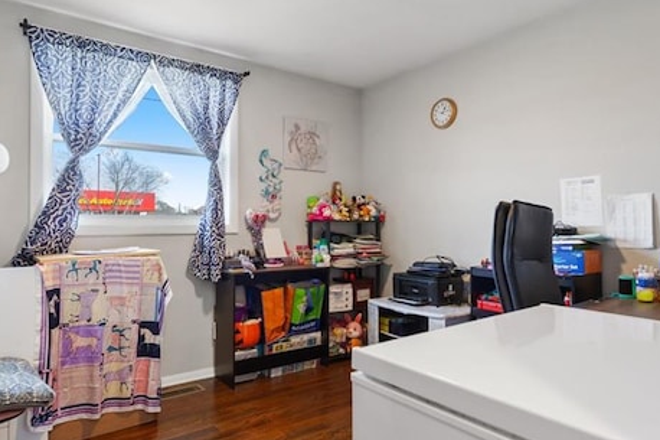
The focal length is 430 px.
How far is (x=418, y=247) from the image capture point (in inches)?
145

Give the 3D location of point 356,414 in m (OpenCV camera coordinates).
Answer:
(0.05, 0.34, 0.76)

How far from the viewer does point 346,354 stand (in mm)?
3653

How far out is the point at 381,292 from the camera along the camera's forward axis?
4.06 m

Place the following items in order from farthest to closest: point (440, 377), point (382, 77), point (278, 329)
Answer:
point (382, 77), point (278, 329), point (440, 377)

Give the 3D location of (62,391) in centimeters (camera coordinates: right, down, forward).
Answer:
(-138, 89, 224)

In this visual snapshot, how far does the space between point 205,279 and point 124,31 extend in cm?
178

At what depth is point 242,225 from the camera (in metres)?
3.44

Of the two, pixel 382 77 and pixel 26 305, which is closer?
pixel 26 305

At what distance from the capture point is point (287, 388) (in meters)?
3.00

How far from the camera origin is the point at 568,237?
252 centimetres

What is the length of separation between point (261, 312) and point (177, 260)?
28.0 inches

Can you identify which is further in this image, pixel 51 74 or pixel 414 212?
pixel 414 212

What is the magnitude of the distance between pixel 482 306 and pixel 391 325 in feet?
2.56

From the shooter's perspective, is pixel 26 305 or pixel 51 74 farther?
pixel 51 74

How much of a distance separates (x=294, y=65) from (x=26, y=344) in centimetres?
267

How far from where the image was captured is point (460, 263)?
333cm

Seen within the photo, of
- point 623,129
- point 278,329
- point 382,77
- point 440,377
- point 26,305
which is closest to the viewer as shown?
point 440,377

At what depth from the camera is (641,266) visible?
7.62 ft

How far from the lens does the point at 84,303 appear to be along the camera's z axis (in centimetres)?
228

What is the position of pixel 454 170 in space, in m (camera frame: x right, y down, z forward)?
(0.98, -0.38, 3.40)

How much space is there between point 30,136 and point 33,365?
54.4 inches

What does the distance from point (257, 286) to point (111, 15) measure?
202 centimetres
